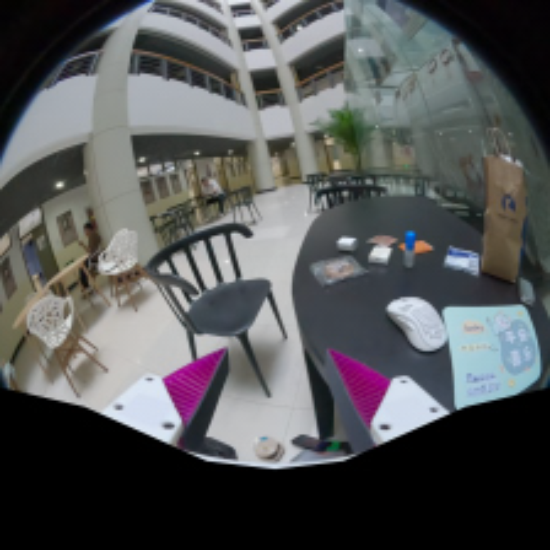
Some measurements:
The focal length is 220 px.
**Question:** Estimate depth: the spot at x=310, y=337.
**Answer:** 0.324 metres

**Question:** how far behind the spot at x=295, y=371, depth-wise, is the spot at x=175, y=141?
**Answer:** 2.768 metres

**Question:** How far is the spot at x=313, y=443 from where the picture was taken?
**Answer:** 0.705 metres

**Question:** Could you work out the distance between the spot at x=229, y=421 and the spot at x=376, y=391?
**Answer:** 1.148 metres

